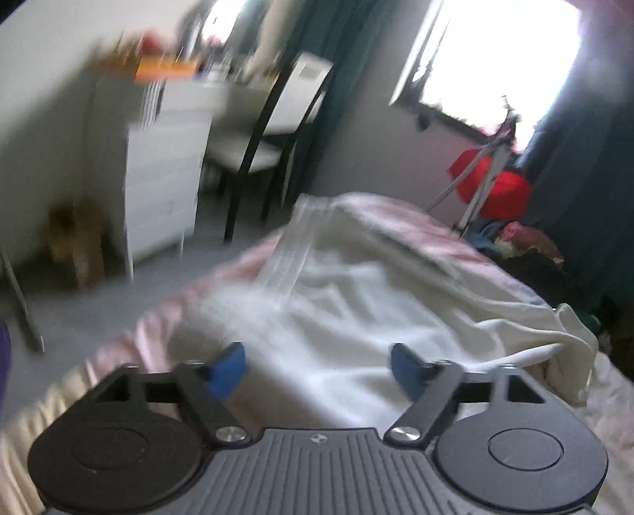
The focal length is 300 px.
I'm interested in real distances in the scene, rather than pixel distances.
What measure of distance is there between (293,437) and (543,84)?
6.373ft

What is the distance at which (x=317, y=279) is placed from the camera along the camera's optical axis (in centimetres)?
37.8

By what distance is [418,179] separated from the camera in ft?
5.400

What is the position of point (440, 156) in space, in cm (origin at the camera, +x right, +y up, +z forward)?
(69.8, 58.6, 154.2)

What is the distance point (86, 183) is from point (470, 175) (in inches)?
65.16

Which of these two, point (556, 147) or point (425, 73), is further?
point (425, 73)

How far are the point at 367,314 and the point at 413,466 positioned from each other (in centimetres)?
32.0

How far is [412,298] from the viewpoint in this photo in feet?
1.398

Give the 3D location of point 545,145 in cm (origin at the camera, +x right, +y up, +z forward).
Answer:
(119.5, 61.2, 115.4)

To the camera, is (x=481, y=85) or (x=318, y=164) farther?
(x=318, y=164)

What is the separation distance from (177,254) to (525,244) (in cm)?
162.7

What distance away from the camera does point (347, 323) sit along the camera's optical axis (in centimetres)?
34.1

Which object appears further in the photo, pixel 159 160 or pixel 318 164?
pixel 318 164

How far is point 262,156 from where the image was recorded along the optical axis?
4.526 ft

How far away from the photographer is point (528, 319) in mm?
453

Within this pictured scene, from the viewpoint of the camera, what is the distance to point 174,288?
1.105 metres

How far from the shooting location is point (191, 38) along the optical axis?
80.7 cm

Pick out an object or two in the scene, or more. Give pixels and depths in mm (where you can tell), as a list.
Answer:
- black-framed chair (261,150)
- pink cover (158,337): 277 mm
- white garment (337,294): 370 mm
